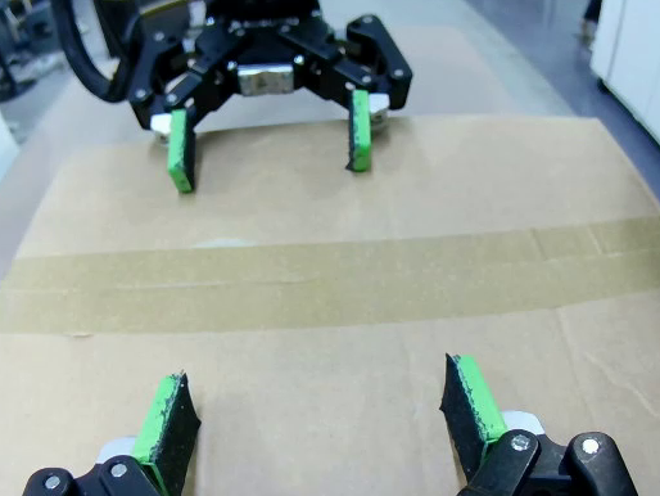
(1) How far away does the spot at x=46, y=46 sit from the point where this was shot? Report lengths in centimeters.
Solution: 305.0
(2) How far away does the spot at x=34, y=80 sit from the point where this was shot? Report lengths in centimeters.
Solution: 271.2
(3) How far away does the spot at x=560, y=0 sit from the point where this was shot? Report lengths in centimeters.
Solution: 340.8
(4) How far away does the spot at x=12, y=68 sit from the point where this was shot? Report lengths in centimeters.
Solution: 278.5
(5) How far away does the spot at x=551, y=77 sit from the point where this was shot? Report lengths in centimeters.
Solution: 230.1
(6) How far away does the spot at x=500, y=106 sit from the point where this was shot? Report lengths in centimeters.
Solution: 48.5
